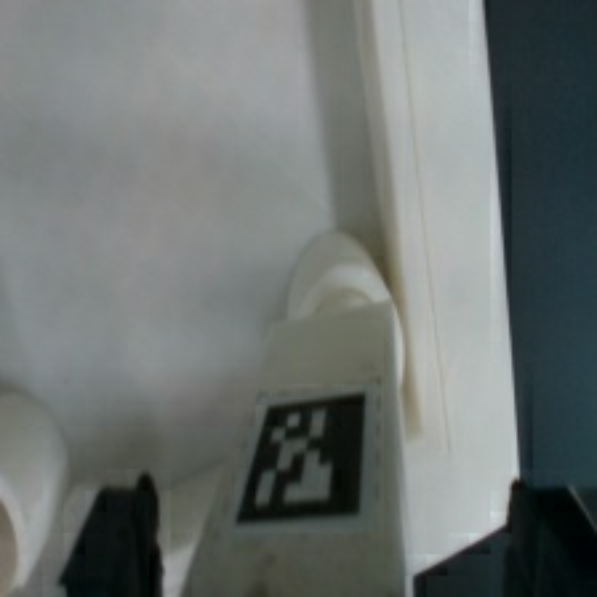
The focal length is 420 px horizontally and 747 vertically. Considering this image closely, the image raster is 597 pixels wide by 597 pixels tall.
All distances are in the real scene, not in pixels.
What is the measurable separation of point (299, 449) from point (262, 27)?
0.084 meters

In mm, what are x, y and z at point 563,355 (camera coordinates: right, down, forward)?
(98, 13, 158)

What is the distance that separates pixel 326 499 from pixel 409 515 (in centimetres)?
7.1

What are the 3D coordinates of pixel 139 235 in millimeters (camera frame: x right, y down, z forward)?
(-55, -11, 142)

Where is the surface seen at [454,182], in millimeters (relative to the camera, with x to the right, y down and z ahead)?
(41, -17, 115)

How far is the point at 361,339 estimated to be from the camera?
100 millimetres

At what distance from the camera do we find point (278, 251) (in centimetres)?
14.5

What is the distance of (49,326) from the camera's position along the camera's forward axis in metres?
0.145

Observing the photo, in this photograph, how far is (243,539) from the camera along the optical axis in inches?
2.73

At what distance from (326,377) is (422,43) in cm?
5.6

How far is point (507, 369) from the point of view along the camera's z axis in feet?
0.412

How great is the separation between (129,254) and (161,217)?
0.044 ft

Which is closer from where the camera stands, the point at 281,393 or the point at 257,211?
the point at 281,393

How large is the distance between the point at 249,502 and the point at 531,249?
122mm

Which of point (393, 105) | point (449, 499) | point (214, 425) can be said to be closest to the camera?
point (393, 105)

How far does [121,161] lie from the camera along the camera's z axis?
137mm

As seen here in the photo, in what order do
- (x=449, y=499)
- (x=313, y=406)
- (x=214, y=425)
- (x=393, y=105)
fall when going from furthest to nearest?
1. (x=214, y=425)
2. (x=449, y=499)
3. (x=393, y=105)
4. (x=313, y=406)

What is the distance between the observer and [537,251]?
0.151 m

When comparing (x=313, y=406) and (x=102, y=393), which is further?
(x=102, y=393)

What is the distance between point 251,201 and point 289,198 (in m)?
0.013

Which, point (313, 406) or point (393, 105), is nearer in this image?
point (313, 406)

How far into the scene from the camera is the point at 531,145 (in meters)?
0.144

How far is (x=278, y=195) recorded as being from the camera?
0.464 ft
